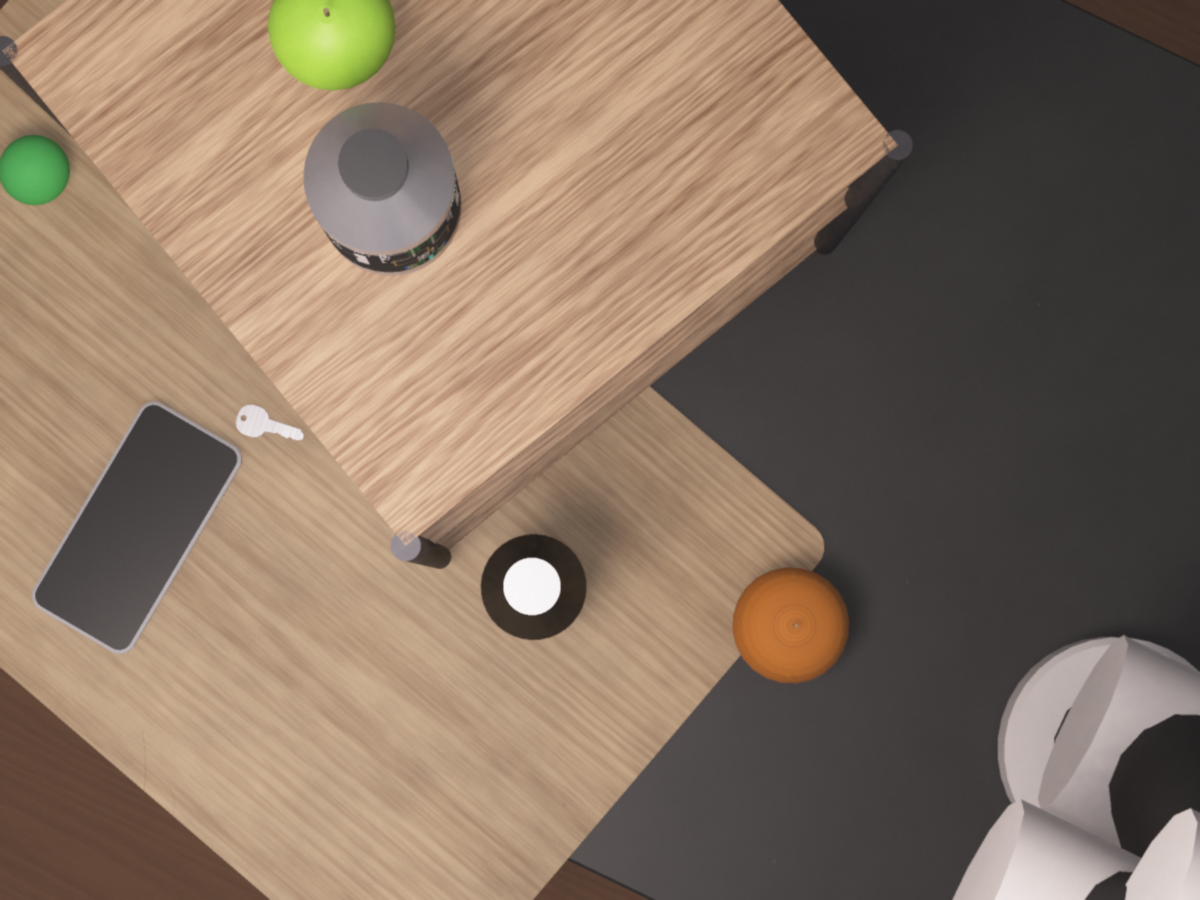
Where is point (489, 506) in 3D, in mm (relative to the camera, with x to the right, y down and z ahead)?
(-67, 34, 1776)

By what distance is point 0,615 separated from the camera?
1775 millimetres

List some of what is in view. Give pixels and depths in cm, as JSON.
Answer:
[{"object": "ball", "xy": [34, 170], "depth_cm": 174.7}]

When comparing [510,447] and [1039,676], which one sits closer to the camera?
[510,447]

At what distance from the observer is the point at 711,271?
1.401 metres

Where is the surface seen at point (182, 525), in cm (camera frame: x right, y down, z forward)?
(-25.4, 4.6, 177.1)

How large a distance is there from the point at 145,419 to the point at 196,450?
0.120 feet

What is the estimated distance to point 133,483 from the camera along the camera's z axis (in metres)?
1.772

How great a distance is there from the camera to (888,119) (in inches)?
70.88

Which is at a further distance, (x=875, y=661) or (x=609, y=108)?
(x=875, y=661)

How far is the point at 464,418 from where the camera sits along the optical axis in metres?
1.395

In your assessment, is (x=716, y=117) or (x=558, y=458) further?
(x=558, y=458)

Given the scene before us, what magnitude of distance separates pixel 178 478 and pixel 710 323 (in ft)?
1.110

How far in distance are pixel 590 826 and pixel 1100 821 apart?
13.74 inches

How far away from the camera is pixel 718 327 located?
1783mm

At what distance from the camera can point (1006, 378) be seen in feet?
5.883

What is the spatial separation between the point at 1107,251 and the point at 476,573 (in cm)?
43.7

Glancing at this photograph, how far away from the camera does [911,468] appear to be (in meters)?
1.790
